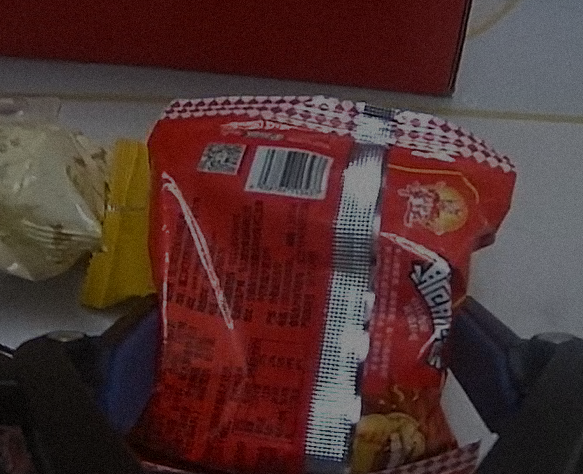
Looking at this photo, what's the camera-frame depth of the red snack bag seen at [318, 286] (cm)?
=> 13.5 cm
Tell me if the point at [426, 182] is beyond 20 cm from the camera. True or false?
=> False
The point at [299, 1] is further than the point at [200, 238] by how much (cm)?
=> 8.2 cm
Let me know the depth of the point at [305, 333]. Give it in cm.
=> 13.3 cm
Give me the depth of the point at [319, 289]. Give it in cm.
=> 13.5 cm
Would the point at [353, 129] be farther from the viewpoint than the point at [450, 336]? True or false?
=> True
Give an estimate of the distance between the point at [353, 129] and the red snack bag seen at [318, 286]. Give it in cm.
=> 4.0 cm
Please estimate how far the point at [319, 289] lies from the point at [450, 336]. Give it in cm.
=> 2.9 cm
